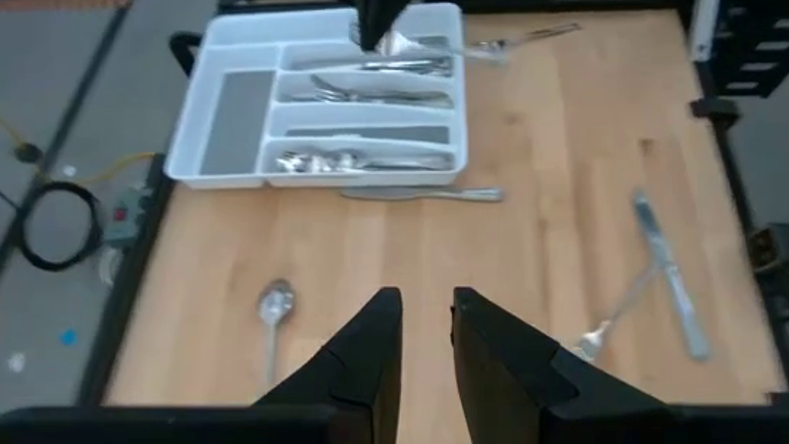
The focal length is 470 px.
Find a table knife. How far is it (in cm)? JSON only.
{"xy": [699, 349], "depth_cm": 48.9}
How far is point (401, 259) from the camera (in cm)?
57.4
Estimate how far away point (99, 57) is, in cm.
202.2
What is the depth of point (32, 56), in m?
2.065
